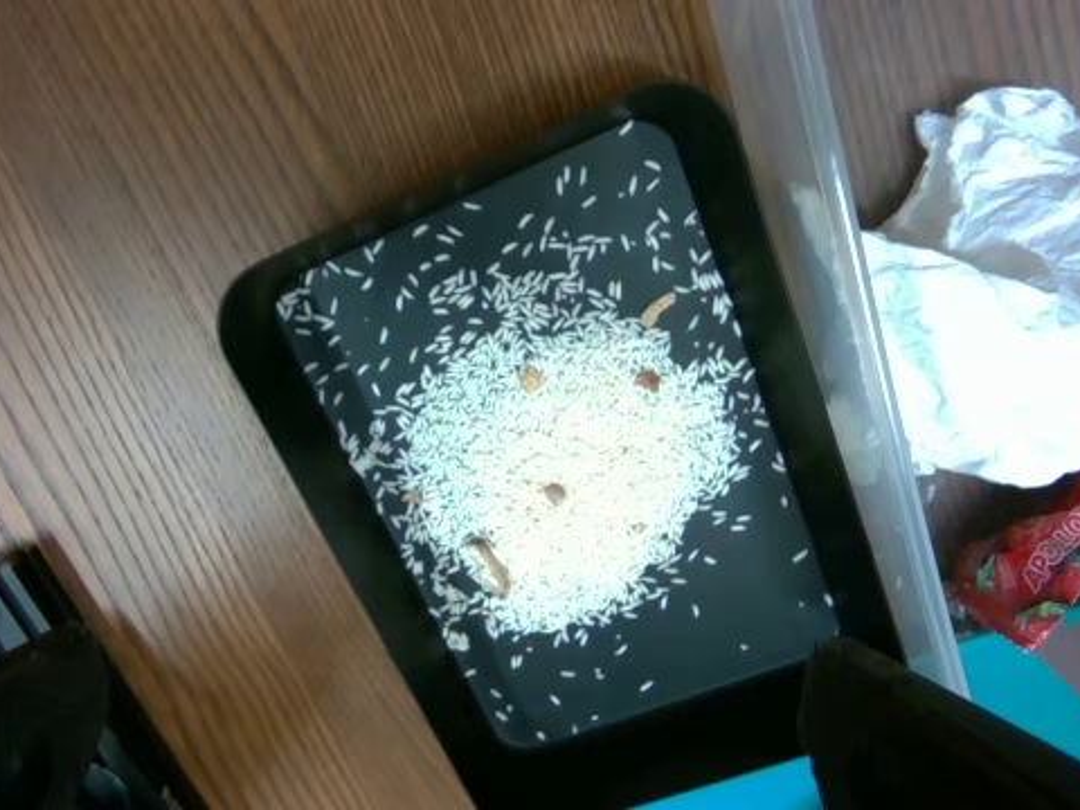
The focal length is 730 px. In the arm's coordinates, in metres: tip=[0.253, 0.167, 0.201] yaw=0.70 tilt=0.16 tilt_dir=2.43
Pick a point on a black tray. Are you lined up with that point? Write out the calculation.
Black tray: at (761, 622)
Spot straight below the gripper: (469, 340)
Error right in the picture: about 0.134 m
Error up in the picture: about -0.127 m
Picture right, in the arm's axes = (cos(yaw), sin(yaw)) = (cos(0.70), sin(0.70)) = (0.765, 0.644)
Picture up, in the arm's axes = (-sin(yaw), cos(yaw)) = (-0.644, 0.765)
Move = error right * picture right + error up * picture up = 0.134 * (0.765, 0.644) + (-0.127) * (-0.644, 0.765) = (0.184, -0.011) m
New position = tip + move = (0.253, 0.167) + (0.184, -0.011) = (0.437, 0.156) m
Length of the move = sqrt(0.184^2 + (-0.011)^2) = 0.184 m
Lined up (within 0.02 m)? 0.184 >= 0.02, so no
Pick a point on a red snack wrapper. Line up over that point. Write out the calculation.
Red snack wrapper: at (1027, 572)
Spot straight below the gripper: (469, 340)
Error right in the picture: about 0.210 m
Error up in the picture: about -0.076 m
Picture right, in the arm's axes = (cos(yaw), sin(yaw)) = (cos(0.70), sin(0.70)) = (0.765, 0.644)
Picture up, in the arm's axes = (-sin(yaw), cos(yaw)) = (-0.644, 0.765)
Move = error right * picture right + error up * picture up = 0.210 * (0.765, 0.644) + (-0.076) * (-0.644, 0.765) = (0.210, 0.077) m
New position = tip + move = (0.253, 0.167) + (0.210, 0.077) = (0.463, 0.244) m
Length of the move = sqrt(0.210^2 + 0.077^2) = 0.224 m
Lined up to begin with (within 0.02 m)? 0.224 >= 0.02, so no
